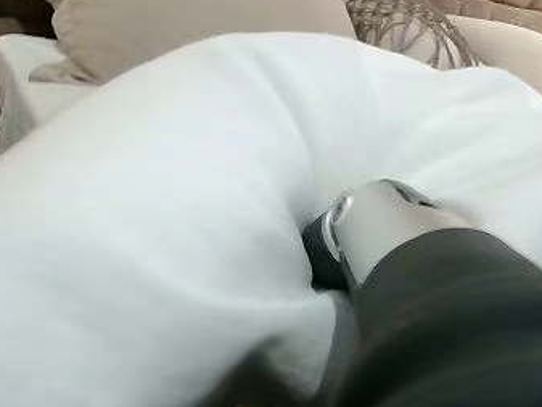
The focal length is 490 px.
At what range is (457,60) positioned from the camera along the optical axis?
3.445ft

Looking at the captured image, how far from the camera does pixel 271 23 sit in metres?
0.861

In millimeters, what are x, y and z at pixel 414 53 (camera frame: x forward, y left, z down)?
(986, -268, -281)

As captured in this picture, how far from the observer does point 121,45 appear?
2.309ft

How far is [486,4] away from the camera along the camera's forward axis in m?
1.565

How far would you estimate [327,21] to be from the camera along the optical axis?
946mm

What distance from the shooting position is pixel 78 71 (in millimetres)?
688

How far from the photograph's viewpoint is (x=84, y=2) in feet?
2.410

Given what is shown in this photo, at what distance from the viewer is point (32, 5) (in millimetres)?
850

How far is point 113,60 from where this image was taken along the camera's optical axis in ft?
2.276
